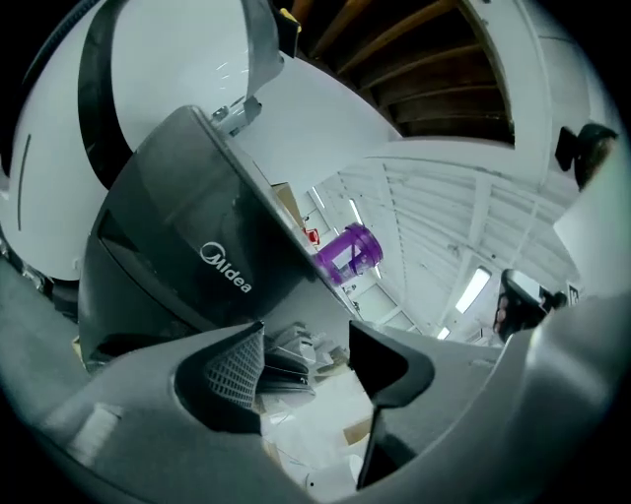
| closer to camera (pixel (264, 144) vs the purple tub at pixel (347, 251)) | the purple tub at pixel (347, 251) |
| camera-to-pixel (413, 270) distance | 11.3 ft |
| camera-to-pixel (424, 230) distance | 7.8 ft |
| pixel (299, 220) depth | 4.4 ft |
| pixel (399, 189) depth (from camera) | 7.7 ft |
| depth order pixel (419, 129) vs pixel (312, 209) - farther | pixel (312, 209) |
| est. distance the purple tub at pixel (347, 251) to pixel (264, 144) | 4.4 ft |
